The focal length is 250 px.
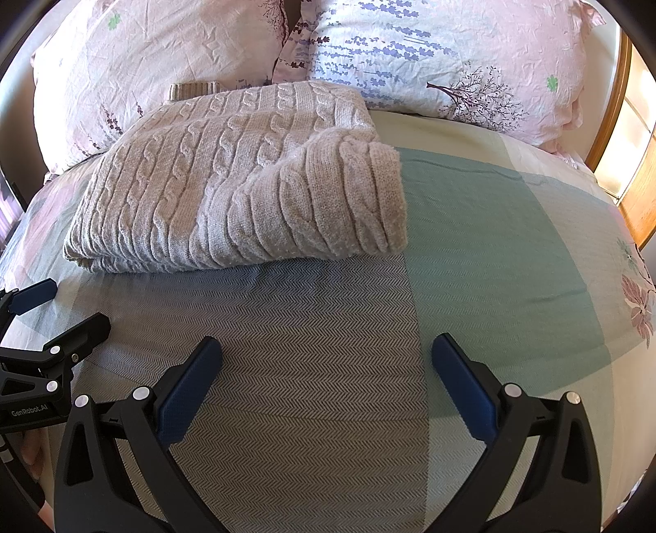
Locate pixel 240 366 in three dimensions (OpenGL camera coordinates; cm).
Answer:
(-4.1, -4.4, -10.9)

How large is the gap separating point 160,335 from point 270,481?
9.5 cm

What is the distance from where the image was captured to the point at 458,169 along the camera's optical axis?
16.5 cm

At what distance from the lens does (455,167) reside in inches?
6.52

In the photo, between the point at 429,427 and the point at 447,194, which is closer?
the point at 429,427

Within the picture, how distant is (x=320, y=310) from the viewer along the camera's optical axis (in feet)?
0.398

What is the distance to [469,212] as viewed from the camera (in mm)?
145

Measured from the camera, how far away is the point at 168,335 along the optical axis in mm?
115

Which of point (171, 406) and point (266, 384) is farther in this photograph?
point (266, 384)

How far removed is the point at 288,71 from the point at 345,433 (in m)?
0.316

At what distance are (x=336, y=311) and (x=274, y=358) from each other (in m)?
0.037

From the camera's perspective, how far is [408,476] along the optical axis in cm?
8.3

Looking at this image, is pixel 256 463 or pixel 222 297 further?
pixel 222 297

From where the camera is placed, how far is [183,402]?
0.070 meters

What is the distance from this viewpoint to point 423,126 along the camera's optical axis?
204 mm

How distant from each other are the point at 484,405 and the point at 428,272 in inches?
3.17

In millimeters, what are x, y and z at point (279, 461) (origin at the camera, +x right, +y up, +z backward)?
(-22, -84, -89)
